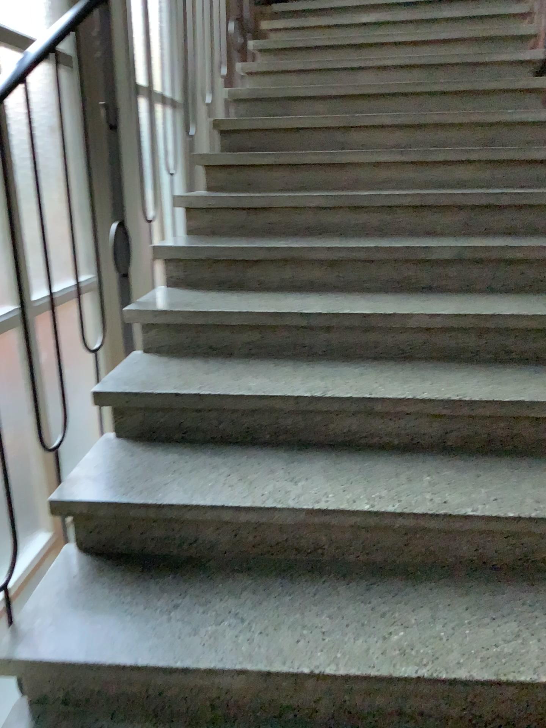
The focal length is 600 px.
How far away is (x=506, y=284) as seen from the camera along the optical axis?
2023mm

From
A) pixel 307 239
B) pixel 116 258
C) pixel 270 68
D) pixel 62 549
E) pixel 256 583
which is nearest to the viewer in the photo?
pixel 256 583

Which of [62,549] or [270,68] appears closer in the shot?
[62,549]

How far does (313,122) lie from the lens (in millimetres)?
3033

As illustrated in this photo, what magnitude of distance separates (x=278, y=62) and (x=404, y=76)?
0.77m

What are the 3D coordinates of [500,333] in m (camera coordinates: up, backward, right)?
(0.07, -1.85, 0.70)

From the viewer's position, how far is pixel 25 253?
248 cm

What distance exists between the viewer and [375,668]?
1139mm

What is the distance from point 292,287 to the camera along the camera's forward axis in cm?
213

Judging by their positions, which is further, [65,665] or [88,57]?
[88,57]

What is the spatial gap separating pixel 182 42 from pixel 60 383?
191cm

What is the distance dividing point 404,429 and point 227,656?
75 centimetres

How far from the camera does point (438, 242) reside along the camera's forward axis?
6.94 feet

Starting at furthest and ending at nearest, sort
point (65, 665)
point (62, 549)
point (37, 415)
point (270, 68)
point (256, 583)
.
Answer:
point (270, 68) > point (37, 415) > point (62, 549) > point (256, 583) > point (65, 665)

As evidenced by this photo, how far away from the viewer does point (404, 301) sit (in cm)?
196

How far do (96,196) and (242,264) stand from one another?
2.75 ft

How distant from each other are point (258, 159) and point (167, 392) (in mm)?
1518

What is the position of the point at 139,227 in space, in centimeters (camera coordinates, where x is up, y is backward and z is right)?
(50, -236, -52)

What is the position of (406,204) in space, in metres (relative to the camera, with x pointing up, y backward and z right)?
(0.59, -2.35, 0.52)

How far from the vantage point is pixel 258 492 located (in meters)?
1.44

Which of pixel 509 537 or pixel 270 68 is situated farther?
pixel 270 68

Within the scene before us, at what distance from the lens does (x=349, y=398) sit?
1634mm

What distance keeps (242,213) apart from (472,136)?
115 centimetres
